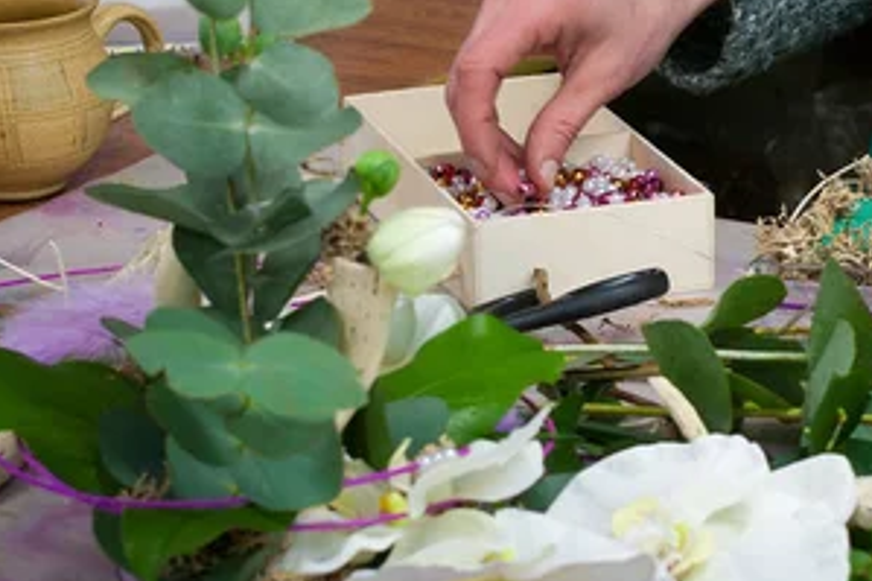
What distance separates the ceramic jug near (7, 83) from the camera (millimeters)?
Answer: 1323 mm
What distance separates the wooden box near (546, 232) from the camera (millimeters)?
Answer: 1212 mm
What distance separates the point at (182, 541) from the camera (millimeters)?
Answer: 888 mm
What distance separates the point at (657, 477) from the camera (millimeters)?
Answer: 963 mm
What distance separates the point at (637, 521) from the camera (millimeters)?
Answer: 947 mm
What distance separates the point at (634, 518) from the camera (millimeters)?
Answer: 949 mm
